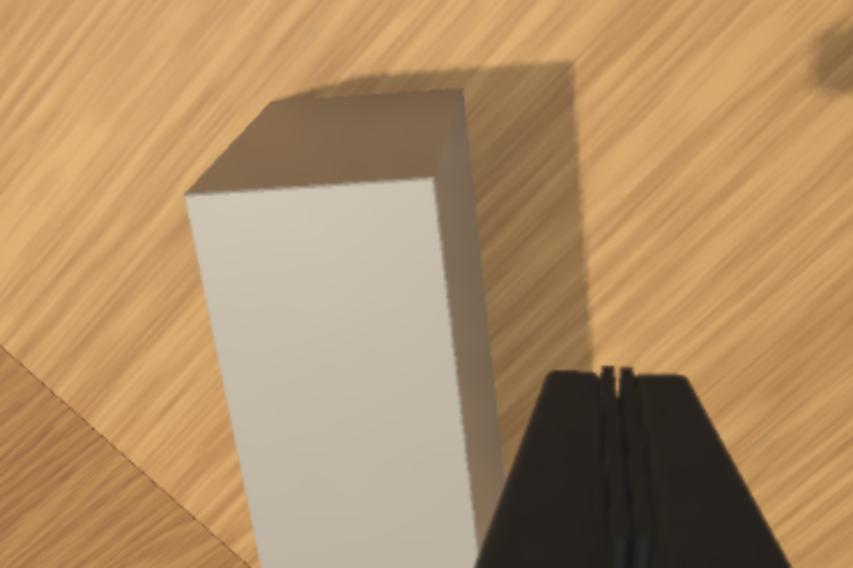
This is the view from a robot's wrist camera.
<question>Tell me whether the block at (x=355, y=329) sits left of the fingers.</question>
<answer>Yes.</answer>
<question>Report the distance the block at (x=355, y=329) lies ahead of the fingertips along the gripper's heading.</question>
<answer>Roughly 64 mm ahead of the tips.</answer>
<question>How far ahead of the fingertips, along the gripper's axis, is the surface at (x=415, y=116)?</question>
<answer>Looks like 107 mm.</answer>
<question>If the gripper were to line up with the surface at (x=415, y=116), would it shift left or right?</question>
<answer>From what I can see, left.</answer>
